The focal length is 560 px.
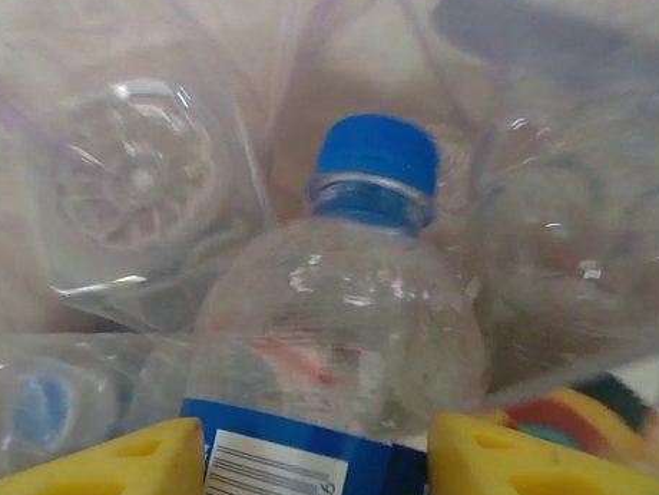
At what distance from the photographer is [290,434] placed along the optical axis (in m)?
0.090

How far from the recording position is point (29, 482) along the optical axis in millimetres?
69

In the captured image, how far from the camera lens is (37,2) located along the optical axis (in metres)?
0.133

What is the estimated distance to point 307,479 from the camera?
0.287 ft

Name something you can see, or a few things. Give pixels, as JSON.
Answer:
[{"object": "clear plastic bottle", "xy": [340, 319]}]

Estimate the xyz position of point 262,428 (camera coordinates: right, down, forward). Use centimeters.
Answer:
(-1.1, 2.9, 9.1)

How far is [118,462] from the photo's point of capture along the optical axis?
0.074 m

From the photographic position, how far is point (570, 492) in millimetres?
73

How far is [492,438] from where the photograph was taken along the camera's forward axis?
3.24 inches

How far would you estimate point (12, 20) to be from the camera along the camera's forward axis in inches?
5.20

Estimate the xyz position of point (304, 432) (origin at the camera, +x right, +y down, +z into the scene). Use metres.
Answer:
(-0.004, 0.029, 0.090)
